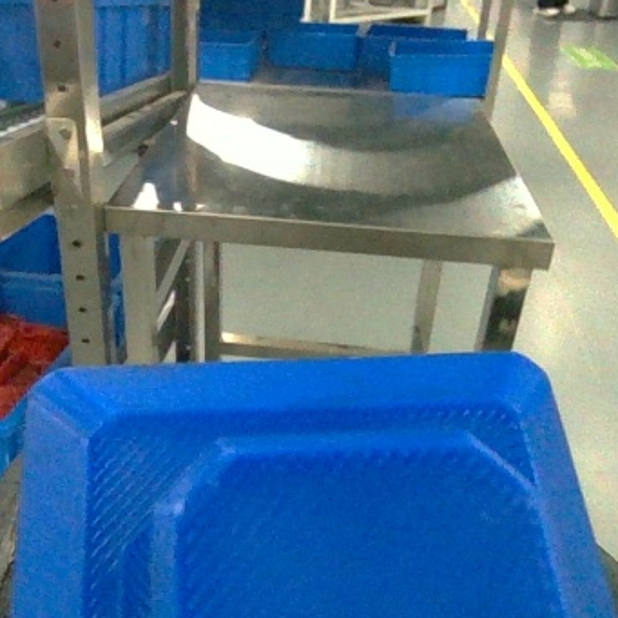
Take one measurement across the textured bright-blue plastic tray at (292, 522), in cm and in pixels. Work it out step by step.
Physical size ≈ 5.2 cm
Edge pixels: (20, 522), (588, 522)
Size in pixels = 588 - 20 = 568 px
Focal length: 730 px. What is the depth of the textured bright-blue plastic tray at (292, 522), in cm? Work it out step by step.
Distance = focal length * physical size / size in pixels = 730 * 5.2 / 568 = 6.7 cm
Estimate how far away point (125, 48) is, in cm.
128.9
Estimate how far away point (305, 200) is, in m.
0.95
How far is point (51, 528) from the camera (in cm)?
6.9
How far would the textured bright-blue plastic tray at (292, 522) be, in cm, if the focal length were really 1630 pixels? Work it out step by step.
Distance = focal length * physical size / size in pixels = 1630 * 5.2 / 568 = 14.9 cm
